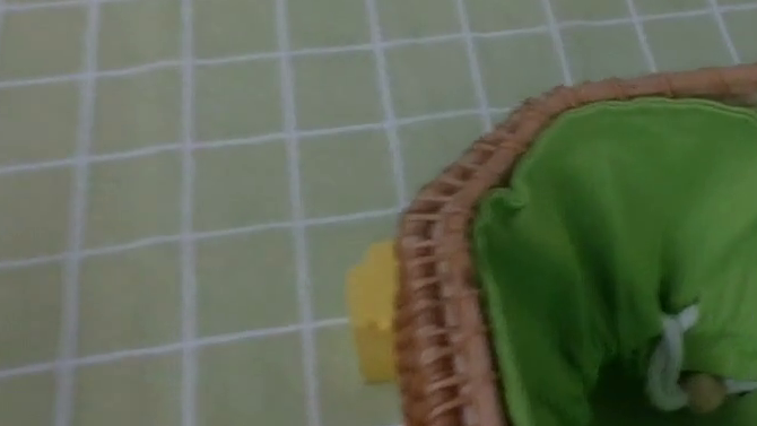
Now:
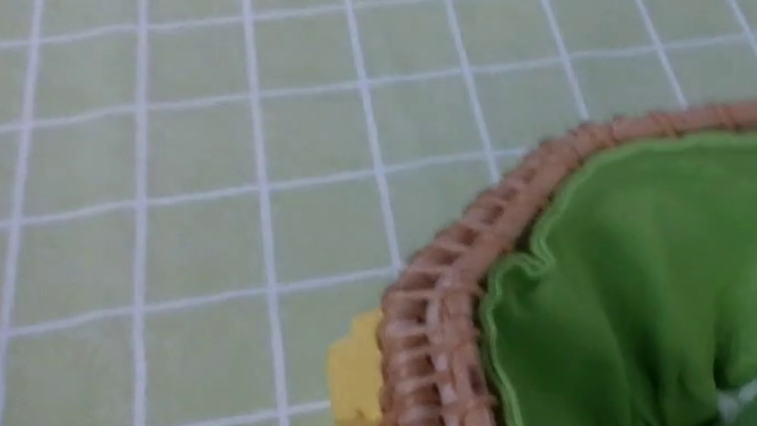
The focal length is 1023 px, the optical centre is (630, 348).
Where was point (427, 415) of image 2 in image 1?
[431, 305]
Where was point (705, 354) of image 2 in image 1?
[651, 281]
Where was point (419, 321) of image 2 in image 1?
[426, 237]
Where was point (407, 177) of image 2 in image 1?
[413, 130]
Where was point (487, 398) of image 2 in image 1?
[475, 290]
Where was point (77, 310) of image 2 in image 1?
[134, 237]
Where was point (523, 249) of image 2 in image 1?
[506, 185]
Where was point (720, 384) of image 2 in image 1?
[664, 308]
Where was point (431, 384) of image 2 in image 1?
[434, 283]
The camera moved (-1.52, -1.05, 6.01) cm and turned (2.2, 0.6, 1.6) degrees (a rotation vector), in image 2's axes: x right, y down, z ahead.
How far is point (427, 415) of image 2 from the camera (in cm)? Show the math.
Same point in image 1: (431, 305)
Lens distortion: small
With the camera's turn undone = (431, 305) rotated by (-2.2, -0.6, -1.6) degrees = (419, 350)
Parallax in y = 350 − 415 = -65 px
Pixels from centre = 350 − 348 = 2 px
Depth = (focal length × move down − pixels from centre × move ahead) / parallax = (1023 × (-1.05) − 2 × 6.01) / (-65) = (-1074.15 − 12.02) / (-65) = -1086.17 / (-65) = 16.7 cm
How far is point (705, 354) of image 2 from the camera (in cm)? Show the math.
Same point in image 1: (651, 281)
Lens distortion: small
With the camera's turn undone = (651, 281) rotated by (-2.2, -0.6, -1.6) degrees = (639, 320)
Parallax in x = 639 − 705 = -66 px
Pixels from centre = 639 − 630 = 9 px
Depth = (focal length × move right − pixels from centre × move ahead) / parallax = (1023 × (-1.52) − 9 × 6.01) / (-66) = (-1554.96 − 54.09) / (-66) = -1609.05 / (-66) = 24.4 cm
